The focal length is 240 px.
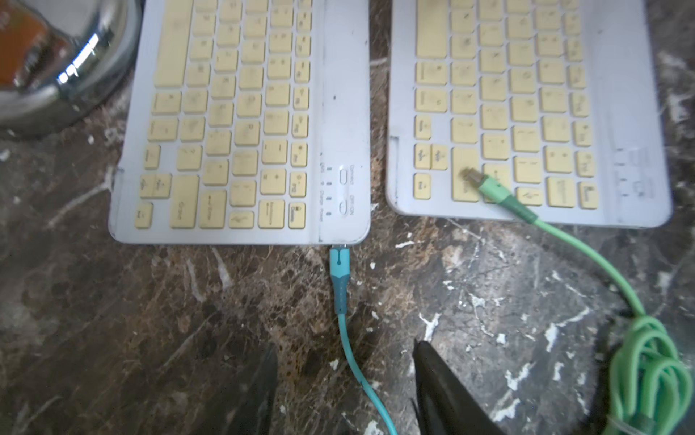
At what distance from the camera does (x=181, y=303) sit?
0.135 meters

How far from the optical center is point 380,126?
146 millimetres

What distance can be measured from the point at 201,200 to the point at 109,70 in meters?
0.102

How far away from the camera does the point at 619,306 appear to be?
0.414 feet

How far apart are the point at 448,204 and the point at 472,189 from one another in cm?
1.5

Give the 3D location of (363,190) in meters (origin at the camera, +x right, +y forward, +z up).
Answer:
(0.011, 0.135, 0.014)

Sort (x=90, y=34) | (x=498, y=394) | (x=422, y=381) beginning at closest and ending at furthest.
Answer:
1. (x=422, y=381)
2. (x=498, y=394)
3. (x=90, y=34)

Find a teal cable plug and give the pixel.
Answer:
[339,271]

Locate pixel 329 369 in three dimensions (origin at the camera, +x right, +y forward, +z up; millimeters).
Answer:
(-8, 127, -74)

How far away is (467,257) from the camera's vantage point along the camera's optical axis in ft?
0.436

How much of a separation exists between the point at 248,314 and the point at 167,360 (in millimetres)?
48

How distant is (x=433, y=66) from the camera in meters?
0.145

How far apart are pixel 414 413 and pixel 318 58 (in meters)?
0.192

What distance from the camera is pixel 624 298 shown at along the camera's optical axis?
12.7cm

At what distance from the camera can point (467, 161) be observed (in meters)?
0.136

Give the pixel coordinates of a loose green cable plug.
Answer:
(500, 194)

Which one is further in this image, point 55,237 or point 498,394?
point 55,237

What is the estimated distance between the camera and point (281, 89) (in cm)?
14.7

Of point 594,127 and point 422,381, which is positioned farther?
point 594,127
